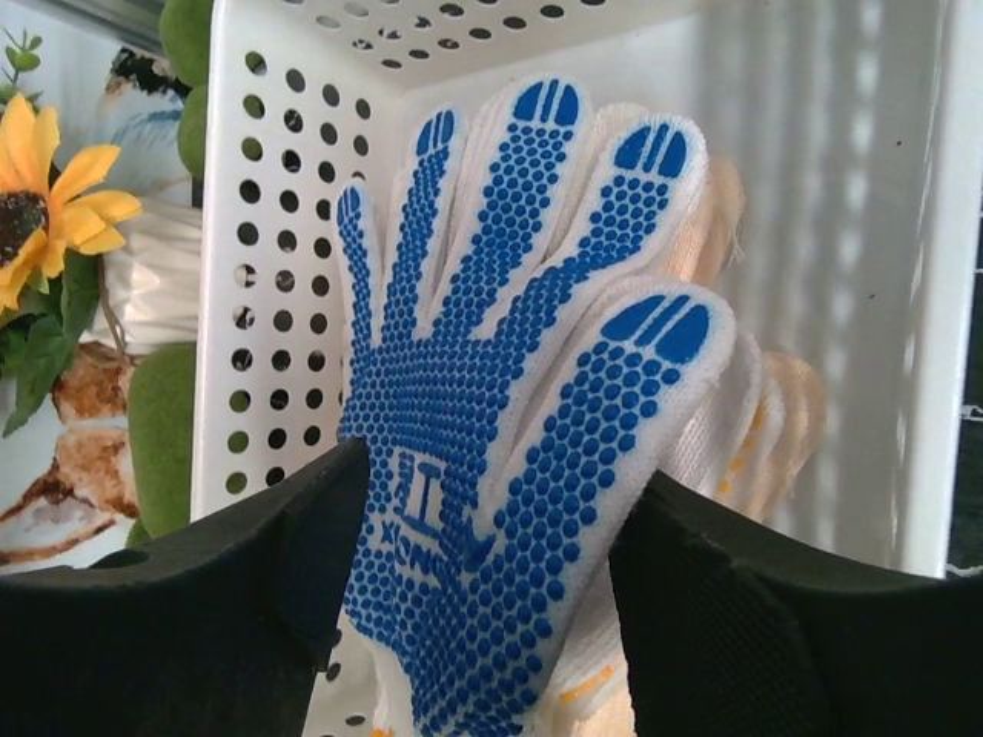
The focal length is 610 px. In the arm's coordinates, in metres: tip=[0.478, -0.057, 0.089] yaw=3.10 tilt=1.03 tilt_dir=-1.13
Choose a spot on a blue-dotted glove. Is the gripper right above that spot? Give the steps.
Blue-dotted glove: pixel (510, 426)
Going straight down, the gripper lands at: (482, 454)
Error right in the picture ≈ 0.018 m
Error up in the picture ≈ 0.009 m
Picture right, in the arm's axes = (cos(yaw), sin(yaw)) = (cos(3.10), sin(3.10)) = (-0.999, 0.042)
Picture up, in the arm's axes = (-sin(yaw), cos(yaw)) = (-0.042, -0.999)
Move = error right × picture right + error up × picture up = 0.018 × (-0.999, 0.042) + 0.009 × (-0.042, -0.999) = (-0.018, -0.008) m
Goal = tip + move = (0.478, -0.057) + (-0.018, -0.008) = (0.460, -0.065) m
Distance to move = √((-0.018)² + (-0.008)²) = 0.01970 m
Lined up (within 0.02 m)? 0.01970 < 0.02, so yes
